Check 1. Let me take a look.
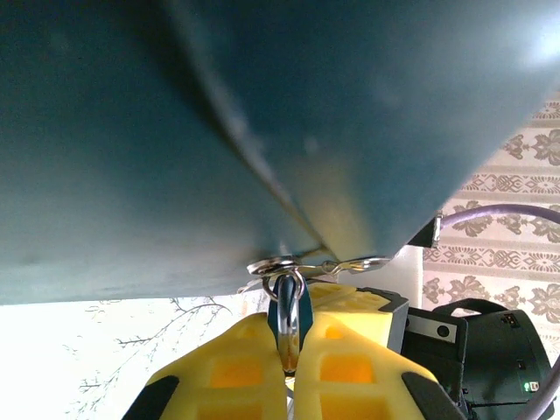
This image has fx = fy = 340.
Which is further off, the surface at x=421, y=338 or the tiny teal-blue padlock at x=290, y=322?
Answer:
surface at x=421, y=338
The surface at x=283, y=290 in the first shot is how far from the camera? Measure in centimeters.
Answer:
9.0
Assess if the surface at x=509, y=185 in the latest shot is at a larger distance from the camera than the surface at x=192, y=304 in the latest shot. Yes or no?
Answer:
yes
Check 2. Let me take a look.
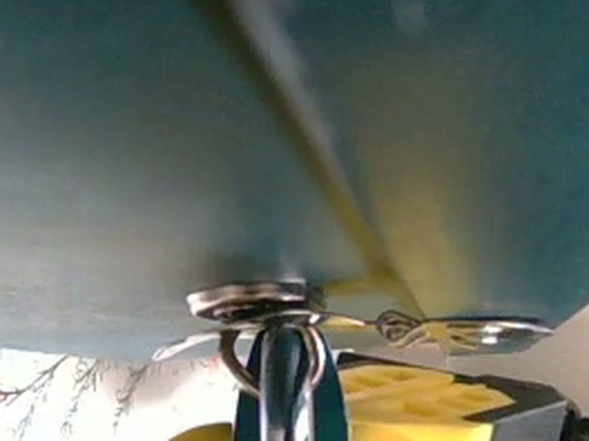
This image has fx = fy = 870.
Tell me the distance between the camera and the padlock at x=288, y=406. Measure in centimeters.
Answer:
8.7
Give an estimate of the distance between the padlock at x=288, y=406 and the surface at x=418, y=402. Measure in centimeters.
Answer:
9.7
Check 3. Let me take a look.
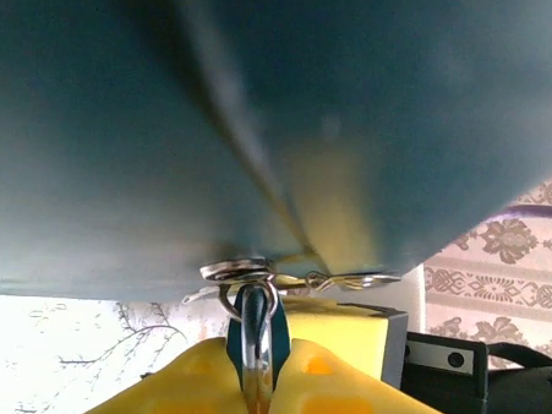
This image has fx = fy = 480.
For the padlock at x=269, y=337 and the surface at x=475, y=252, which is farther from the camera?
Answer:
surface at x=475, y=252
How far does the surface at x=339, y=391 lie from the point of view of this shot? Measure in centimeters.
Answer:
7.4
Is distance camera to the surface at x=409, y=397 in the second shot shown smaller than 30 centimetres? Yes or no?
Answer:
yes
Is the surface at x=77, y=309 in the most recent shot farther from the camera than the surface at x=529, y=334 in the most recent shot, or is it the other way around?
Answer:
surface at x=529, y=334 in the most recent shot
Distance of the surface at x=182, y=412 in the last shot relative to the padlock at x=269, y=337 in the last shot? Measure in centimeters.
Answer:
2.2
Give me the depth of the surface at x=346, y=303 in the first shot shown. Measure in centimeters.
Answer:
14.2
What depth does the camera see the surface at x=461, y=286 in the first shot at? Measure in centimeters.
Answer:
63.0
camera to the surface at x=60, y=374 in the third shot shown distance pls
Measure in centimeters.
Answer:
16.2
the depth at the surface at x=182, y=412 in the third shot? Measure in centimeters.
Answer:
7.1
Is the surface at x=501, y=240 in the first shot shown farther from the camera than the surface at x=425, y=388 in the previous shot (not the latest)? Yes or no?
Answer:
yes
